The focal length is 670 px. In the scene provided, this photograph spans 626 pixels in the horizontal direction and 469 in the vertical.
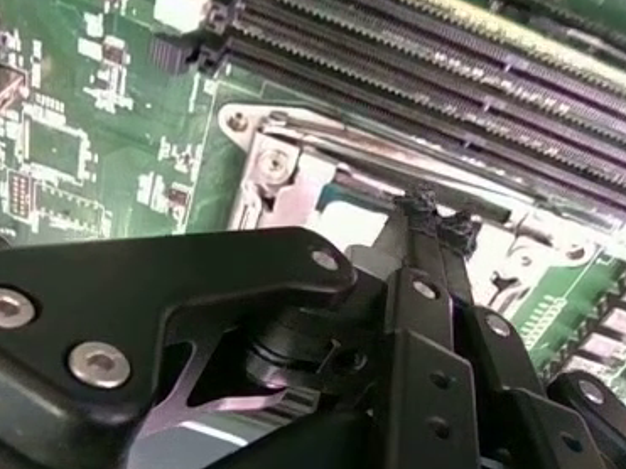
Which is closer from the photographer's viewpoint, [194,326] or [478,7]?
[194,326]

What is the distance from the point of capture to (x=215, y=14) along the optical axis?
0.14 metres

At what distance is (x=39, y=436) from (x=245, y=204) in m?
0.11

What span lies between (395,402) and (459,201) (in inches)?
3.65

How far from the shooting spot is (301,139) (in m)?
0.17

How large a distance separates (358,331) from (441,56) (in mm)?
70

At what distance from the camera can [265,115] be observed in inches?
6.58

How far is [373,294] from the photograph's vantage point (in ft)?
0.41

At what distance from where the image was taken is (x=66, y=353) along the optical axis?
0.07 m

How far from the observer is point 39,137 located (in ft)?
0.61

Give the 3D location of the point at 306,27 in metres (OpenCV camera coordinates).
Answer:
(-0.001, -0.045, 0.149)

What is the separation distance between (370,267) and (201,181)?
69 mm

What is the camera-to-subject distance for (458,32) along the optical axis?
0.472 ft

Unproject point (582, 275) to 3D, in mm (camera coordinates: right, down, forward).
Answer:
(74, 11, 178)

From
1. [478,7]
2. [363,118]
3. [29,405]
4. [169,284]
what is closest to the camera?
[29,405]

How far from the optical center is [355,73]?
0.519 ft

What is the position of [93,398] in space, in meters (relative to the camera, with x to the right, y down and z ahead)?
(-0.022, 0.017, 0.069)

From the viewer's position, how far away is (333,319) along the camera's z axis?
0.11 m

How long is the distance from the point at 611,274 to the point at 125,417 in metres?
0.15

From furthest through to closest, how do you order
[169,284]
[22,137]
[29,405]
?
[22,137]
[169,284]
[29,405]

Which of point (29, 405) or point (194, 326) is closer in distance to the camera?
point (29, 405)

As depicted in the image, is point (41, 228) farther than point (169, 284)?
Yes
